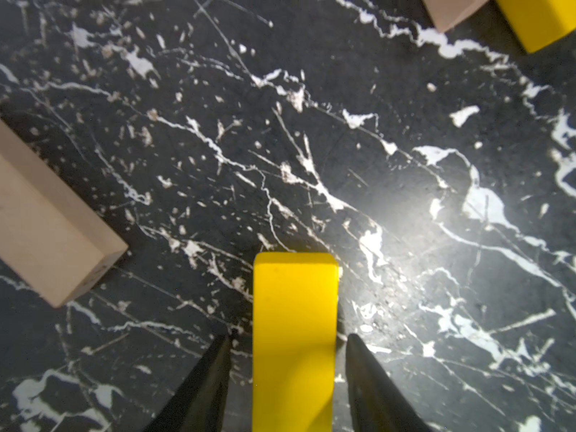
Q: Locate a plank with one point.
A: (293, 318)
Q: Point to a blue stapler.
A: Not in frame.
